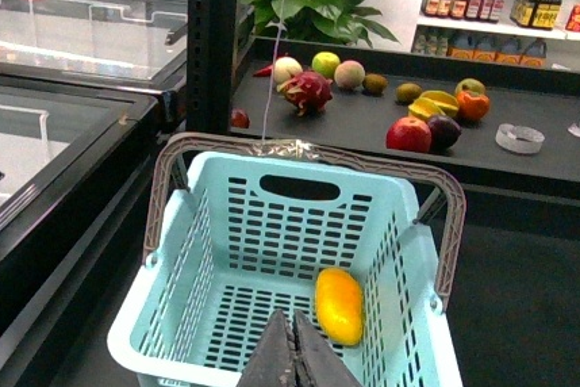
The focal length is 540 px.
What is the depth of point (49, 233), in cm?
64.9
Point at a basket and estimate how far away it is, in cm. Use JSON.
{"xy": [400, 364], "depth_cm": 52.0}
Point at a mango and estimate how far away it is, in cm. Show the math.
Position in the image: (340, 305)
Edge pixels: (314, 307), (363, 307)
Size in the image = 363 - 314 = 49 px
True size ≈ 6.3 cm
Depth = focal length × true size / size in the image = 540 × 6.3 / 49 = 69.4 cm
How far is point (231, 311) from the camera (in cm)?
73.8
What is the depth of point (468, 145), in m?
1.297
